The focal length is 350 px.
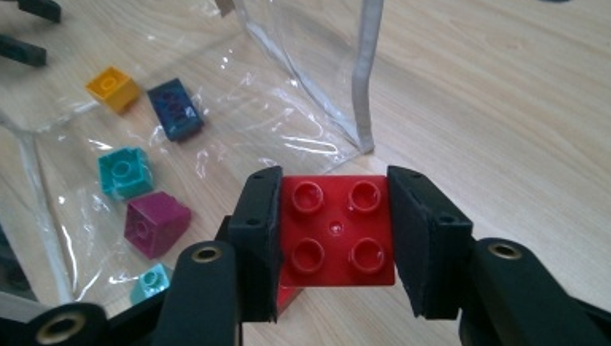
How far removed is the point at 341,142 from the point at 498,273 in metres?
0.219

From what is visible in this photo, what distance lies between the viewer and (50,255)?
0.837ft

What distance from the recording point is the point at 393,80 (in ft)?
0.997

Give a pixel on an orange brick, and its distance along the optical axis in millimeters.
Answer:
[112,88], 303 millimeters

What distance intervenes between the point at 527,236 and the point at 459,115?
4.12 inches

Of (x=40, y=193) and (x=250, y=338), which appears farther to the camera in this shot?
(x=40, y=193)

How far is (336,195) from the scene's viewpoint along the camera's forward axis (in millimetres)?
105

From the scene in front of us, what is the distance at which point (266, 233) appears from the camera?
7.3cm

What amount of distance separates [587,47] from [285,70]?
26.6 cm

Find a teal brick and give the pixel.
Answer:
(124, 173)

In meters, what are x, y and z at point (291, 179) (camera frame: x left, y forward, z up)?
(0.004, 0.109, -0.002)

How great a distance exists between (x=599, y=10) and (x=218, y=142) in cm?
36.8

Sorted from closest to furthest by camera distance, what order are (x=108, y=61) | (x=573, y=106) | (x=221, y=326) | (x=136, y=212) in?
1. (x=221, y=326)
2. (x=136, y=212)
3. (x=573, y=106)
4. (x=108, y=61)

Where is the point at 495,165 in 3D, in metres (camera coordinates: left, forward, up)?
(-0.140, 0.253, 0.006)

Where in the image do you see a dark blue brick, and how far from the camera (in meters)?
(175, 110), 0.296 meters

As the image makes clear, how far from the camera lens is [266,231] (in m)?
0.074

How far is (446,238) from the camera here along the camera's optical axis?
0.072 metres

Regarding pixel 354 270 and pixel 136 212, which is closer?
pixel 354 270

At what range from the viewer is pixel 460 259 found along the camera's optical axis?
0.074m

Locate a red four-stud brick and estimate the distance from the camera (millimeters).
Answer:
[336,233], 99 millimeters

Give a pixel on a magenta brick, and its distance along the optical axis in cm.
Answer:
[155, 222], 22.6 cm

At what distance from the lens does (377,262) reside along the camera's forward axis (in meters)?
0.095
